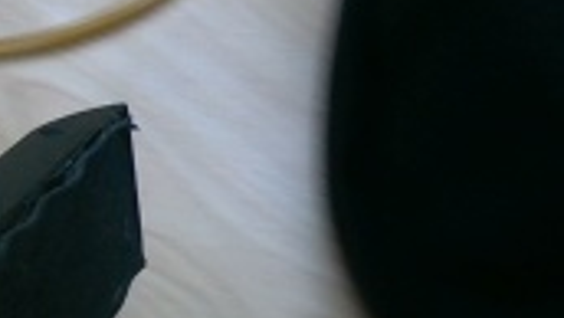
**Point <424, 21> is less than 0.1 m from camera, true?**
no

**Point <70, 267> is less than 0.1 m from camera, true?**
yes

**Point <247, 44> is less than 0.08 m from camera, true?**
no

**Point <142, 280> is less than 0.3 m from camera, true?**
yes

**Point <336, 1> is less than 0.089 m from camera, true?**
no

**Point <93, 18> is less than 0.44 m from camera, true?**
yes

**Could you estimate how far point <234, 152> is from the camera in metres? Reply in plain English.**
I'd say 0.195 m.

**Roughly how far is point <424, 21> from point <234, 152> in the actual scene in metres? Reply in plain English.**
Estimated: 0.061 m.

